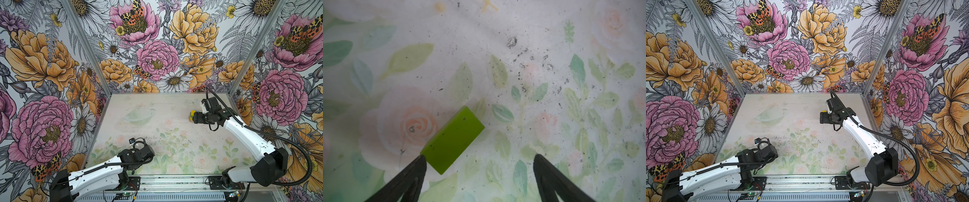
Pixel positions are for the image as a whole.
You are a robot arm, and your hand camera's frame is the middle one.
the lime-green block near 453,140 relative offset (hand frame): Left: 1 inch, then up: 0 inches, then forward: 1 inch.
